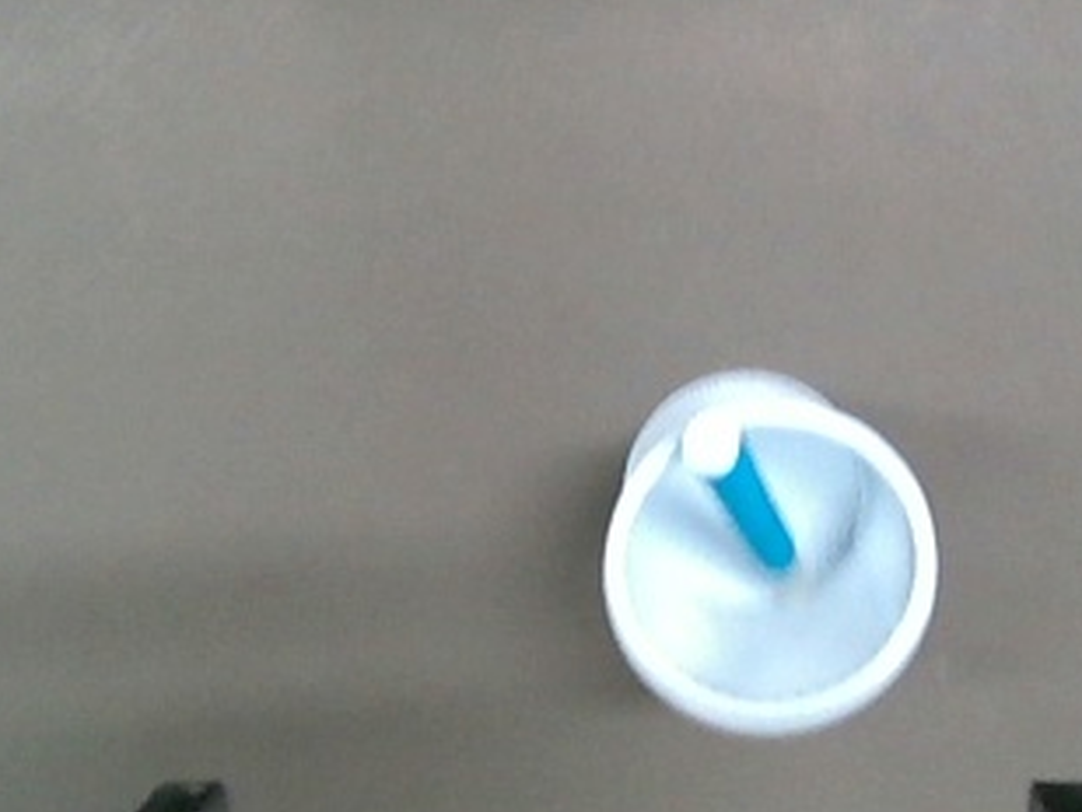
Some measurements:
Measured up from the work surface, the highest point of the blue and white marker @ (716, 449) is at 9.1 cm.
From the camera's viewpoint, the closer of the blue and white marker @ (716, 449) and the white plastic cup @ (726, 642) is the blue and white marker.
